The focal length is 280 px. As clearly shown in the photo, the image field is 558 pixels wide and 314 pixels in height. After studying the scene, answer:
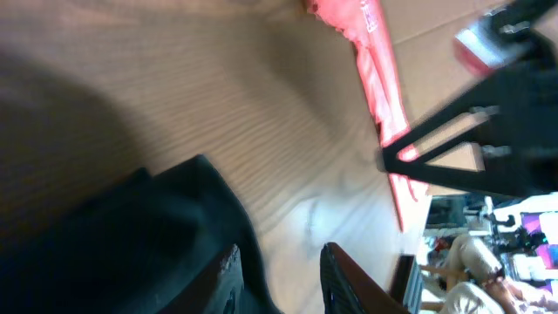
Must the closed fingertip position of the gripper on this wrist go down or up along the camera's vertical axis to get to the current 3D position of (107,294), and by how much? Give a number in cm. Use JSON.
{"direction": "down", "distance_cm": 3.0}

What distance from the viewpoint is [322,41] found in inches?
14.39

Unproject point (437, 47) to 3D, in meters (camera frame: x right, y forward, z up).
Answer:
(0.353, 0.635, 0.249)

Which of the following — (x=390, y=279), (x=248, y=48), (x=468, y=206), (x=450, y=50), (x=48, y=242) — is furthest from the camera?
(x=468, y=206)

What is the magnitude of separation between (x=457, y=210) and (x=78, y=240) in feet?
11.005

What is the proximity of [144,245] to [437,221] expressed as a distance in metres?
3.297

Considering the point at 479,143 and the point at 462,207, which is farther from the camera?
the point at 462,207

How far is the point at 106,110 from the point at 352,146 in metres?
0.306

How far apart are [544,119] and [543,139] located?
0.010 meters

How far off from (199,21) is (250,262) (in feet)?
0.591

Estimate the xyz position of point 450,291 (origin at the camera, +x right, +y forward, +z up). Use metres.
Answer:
(0.930, 1.540, -0.737)

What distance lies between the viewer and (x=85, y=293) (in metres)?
0.124

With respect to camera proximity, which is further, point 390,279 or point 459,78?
point 459,78

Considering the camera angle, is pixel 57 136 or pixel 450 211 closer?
pixel 57 136

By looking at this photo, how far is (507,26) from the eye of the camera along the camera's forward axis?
7.14 inches

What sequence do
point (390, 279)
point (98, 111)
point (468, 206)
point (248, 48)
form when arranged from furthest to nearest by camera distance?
1. point (468, 206)
2. point (390, 279)
3. point (248, 48)
4. point (98, 111)

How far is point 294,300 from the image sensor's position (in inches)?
9.43

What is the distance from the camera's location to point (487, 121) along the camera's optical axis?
0.478 ft

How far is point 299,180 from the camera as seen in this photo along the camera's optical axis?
0.900ft

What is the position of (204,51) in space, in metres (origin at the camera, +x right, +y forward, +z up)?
(-0.056, 0.205, 0.077)

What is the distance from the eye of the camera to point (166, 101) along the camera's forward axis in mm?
174

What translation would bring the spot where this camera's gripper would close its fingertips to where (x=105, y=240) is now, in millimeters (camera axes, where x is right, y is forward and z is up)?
(-83, 39, -6)

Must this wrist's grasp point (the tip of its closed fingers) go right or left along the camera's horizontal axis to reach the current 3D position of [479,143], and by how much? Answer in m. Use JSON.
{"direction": "right", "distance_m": 0.105}

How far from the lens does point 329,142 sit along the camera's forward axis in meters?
0.336

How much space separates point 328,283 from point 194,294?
0.043 metres

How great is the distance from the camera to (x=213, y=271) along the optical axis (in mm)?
72

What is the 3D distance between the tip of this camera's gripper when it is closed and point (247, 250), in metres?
0.117
